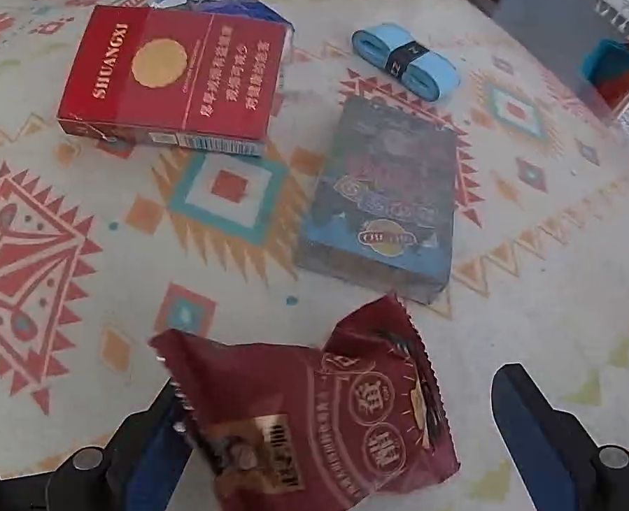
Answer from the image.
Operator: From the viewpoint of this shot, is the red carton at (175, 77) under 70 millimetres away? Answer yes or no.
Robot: No
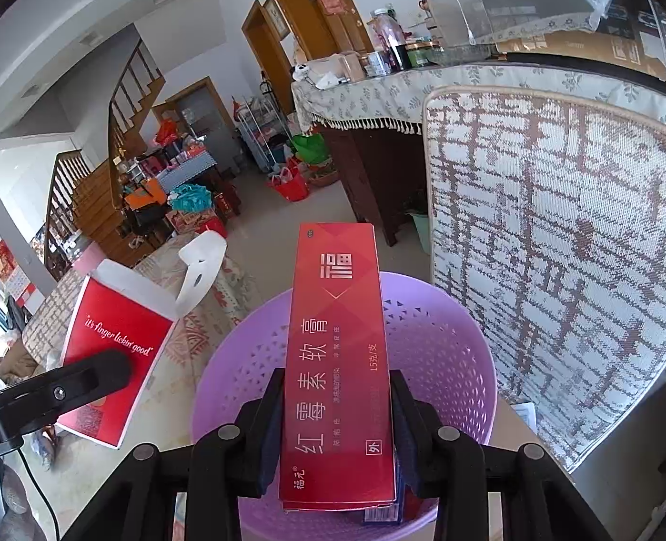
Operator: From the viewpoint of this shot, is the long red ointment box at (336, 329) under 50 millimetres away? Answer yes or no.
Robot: No
